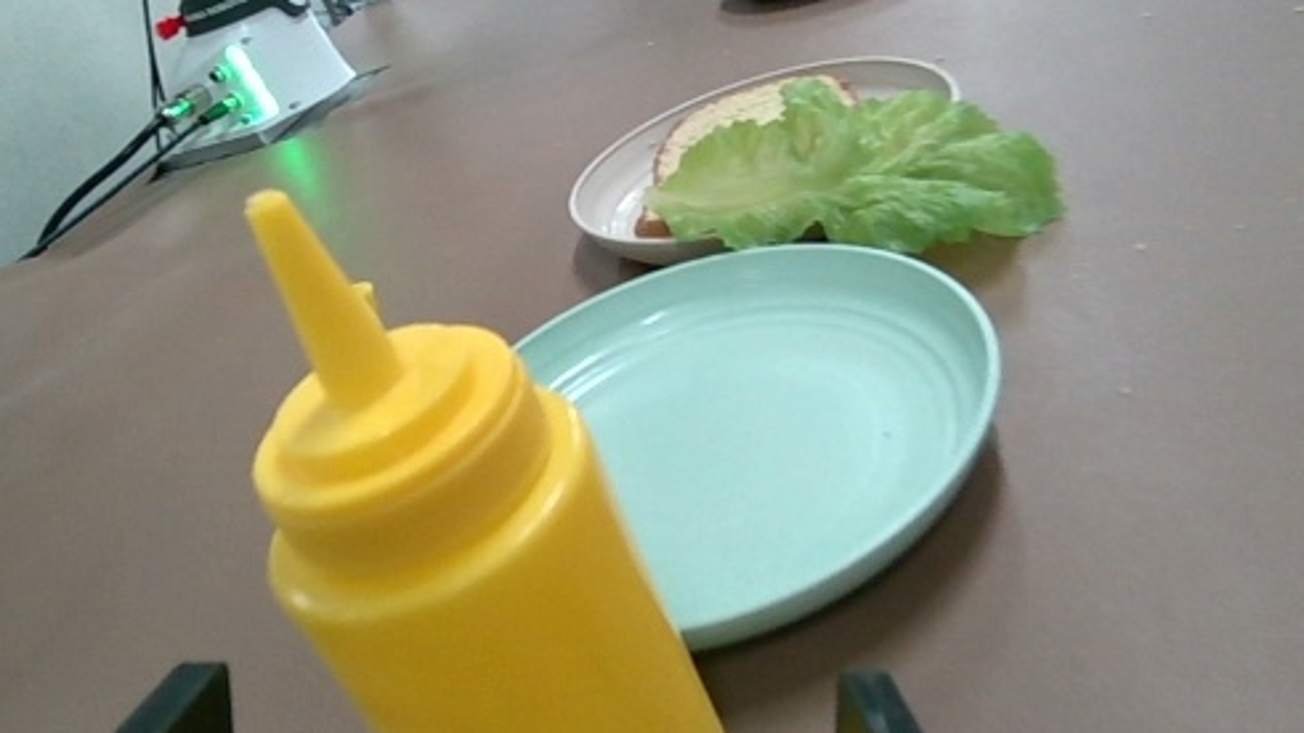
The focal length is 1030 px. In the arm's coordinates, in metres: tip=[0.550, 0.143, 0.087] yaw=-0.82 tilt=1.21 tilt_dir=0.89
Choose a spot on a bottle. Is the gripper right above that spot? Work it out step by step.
Bottle: pixel (529, 662)
Going straight down, the gripper lands at: (544, 691)
Offset right in the picture ≈ 0.011 m
Offset up in the picture ≈ -0.022 m, ignoring height (the point only appears above the landing spot because of the viewpoint)
Picture right, in the arm's axes = (cos(yaw), sin(yaw)) = (cos(-0.82), sin(-0.82)) = (0.682, -0.731)
Picture up, in the arm's axes = (-sin(yaw), cos(yaw)) = (0.731, 0.682)
Move = offset right * picture right + offset up * picture up = 0.011 * (0.682, -0.731) + (-0.022) * (0.731, 0.682) = (-0.009, -0.023) m
Target = tip + move = (0.550, 0.143) + (-0.009, -0.023) = (0.541, 0.120) m
Length of the move = sqrt((-0.009)^2 + (-0.023)^2) = 0.025 m
Lined up (within 0.02 m)? 0.025 >= 0.02, so no
